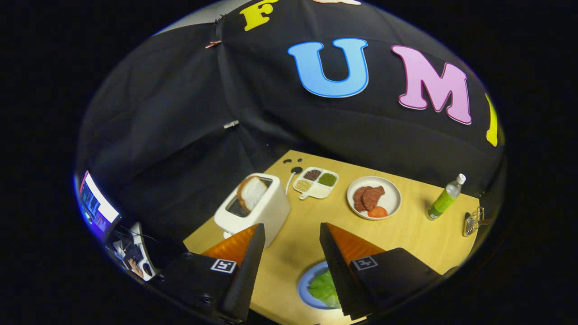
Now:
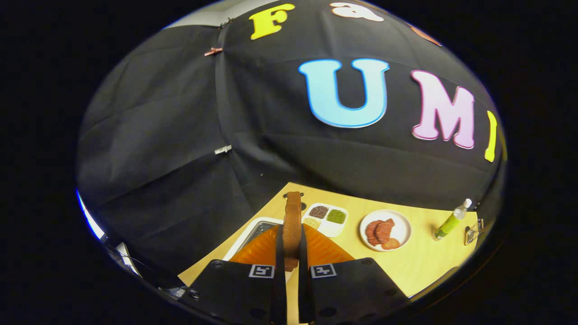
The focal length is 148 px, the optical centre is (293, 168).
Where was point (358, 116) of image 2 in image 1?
[344, 87]
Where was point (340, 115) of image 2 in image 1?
[327, 87]
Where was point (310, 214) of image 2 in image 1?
[304, 176]
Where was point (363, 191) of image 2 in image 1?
[357, 159]
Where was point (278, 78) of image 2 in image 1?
[272, 60]
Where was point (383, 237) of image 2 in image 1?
[369, 204]
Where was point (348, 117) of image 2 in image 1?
[335, 88]
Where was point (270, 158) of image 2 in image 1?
[273, 130]
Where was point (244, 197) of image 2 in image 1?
[251, 165]
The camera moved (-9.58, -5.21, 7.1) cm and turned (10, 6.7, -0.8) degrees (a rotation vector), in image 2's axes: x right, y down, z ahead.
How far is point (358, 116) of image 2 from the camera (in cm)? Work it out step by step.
Same point in image 1: (344, 87)
Lens distortion: too large to triangulate
Depth ≈ 47.6 cm
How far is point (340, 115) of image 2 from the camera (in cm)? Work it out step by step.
Same point in image 1: (327, 87)
Lens distortion: too large to triangulate
Depth ≈ 51.2 cm
